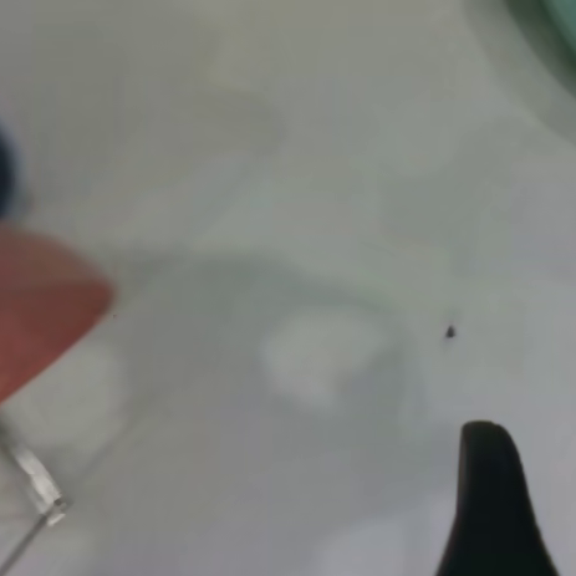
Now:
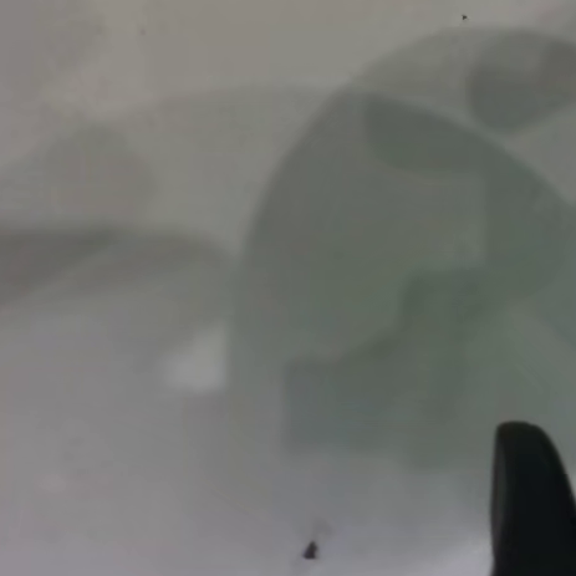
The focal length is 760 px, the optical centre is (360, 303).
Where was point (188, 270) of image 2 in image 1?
[326, 184]
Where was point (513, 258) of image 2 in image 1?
[549, 107]
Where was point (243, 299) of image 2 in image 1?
[365, 192]
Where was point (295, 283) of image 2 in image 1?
[396, 172]
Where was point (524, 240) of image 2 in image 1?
[555, 91]
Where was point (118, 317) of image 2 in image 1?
[293, 225]
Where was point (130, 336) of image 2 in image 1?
[303, 235]
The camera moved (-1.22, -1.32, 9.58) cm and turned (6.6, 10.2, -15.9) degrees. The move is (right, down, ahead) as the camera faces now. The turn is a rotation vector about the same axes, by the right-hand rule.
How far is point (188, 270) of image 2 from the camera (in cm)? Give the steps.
Same point in image 1: (326, 184)
Lens distortion: small
With the camera's turn undone = (326, 184) rotated by (-6.6, -10.2, 15.9) degrees = (213, 246)
Shift in x = 213 - 188 = 25 px
Pixels from centre = 213 - 360 = -147 px
Depth = (focal length * move right - pixels from centre * move ahead) / shift = (760 * (-1.22) - (-147) * 9.58) / 25 = (-927.2 - (-1408.26)) / 25 = 481.06 / 25 = 19.2 cm
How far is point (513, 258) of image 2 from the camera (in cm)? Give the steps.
Same point in image 1: (549, 107)
Lens distortion: small
With the camera's turn undone = (549, 107) rotated by (-6.6, -10.2, 15.9) degrees = (441, 240)
Shift in x = 441 - 513 = -72 px
Pixels from centre = 441 - 360 = 81 px
Depth = (focal length * move right - pixels from centre * move ahead) / shift = (760 * (-1.22) - 81 * 9.58) / (-72) = (-927.2 - 775.98) / (-72) = -1703.18 / (-72) = 23.7 cm
